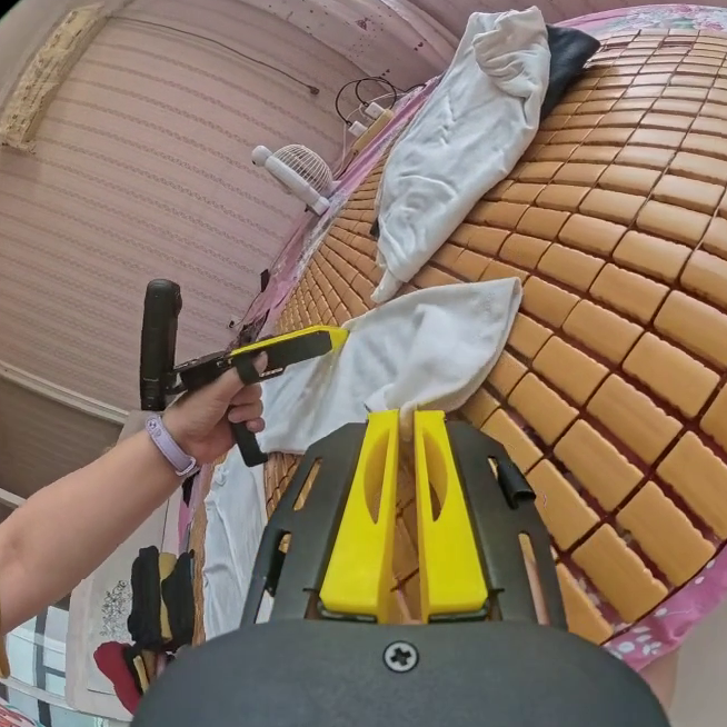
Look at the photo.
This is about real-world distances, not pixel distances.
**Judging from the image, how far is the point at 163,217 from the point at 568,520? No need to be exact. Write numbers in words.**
Two hundred twenty-two centimetres

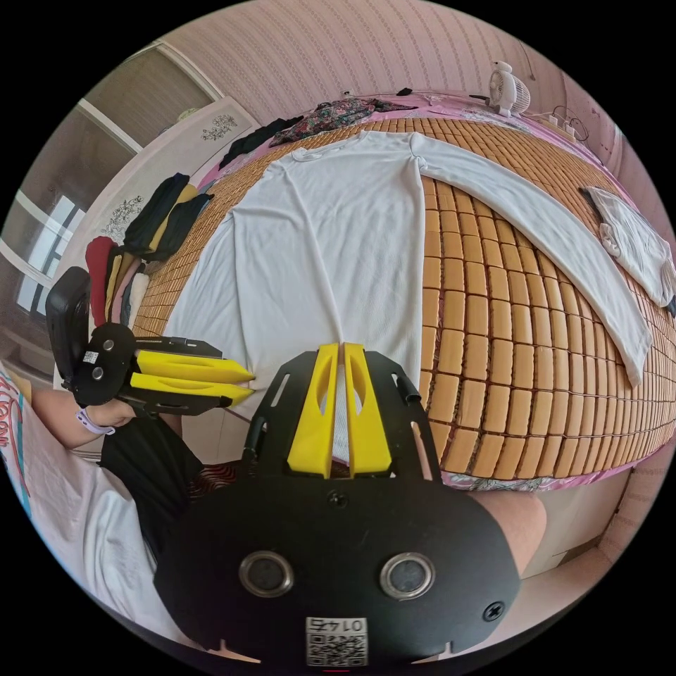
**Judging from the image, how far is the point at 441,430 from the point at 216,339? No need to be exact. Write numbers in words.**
Thirty-two centimetres

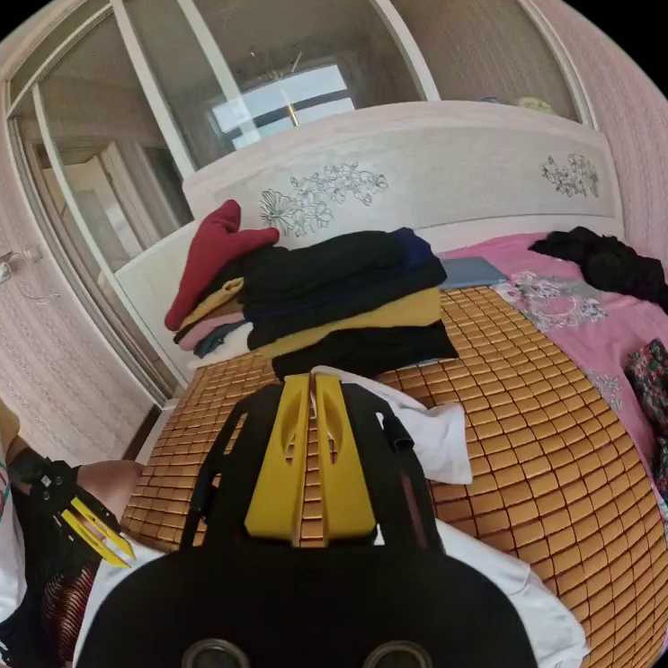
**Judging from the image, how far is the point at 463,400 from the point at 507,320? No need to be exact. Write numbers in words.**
Twenty-six centimetres

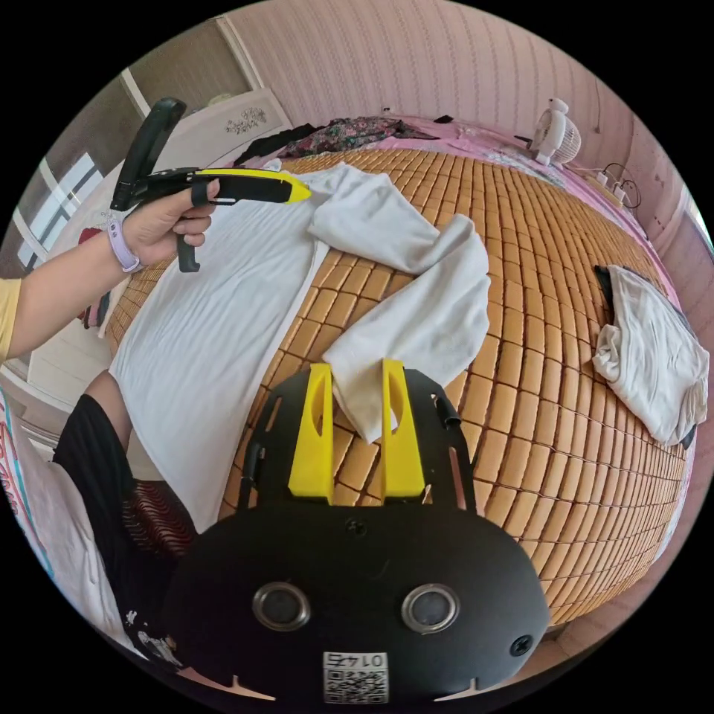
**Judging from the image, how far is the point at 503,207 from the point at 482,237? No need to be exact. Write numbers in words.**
Thirteen centimetres

